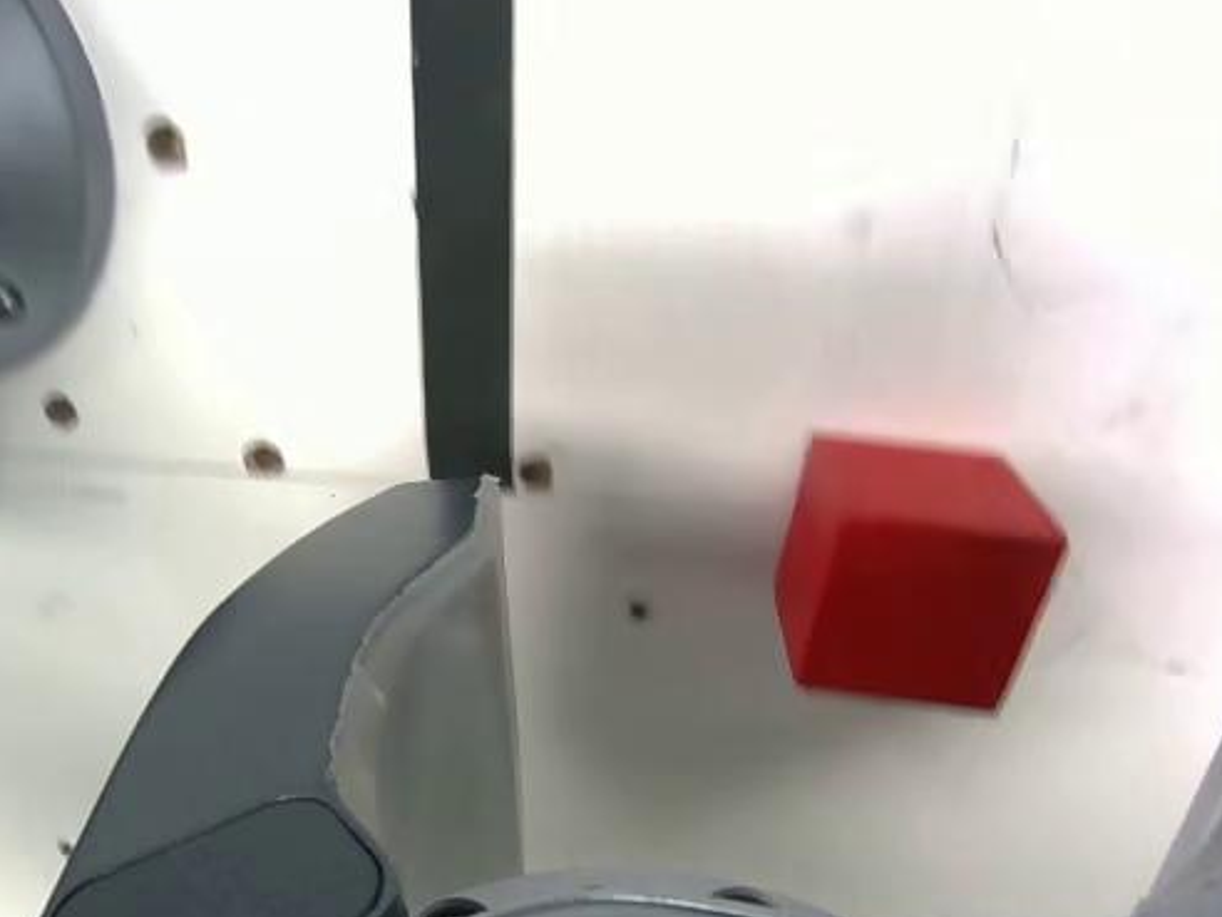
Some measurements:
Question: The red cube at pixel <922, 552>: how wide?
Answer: About 5.1 cm, judging by the image.

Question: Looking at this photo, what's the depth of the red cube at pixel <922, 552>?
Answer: Depth: 17.1 cm.

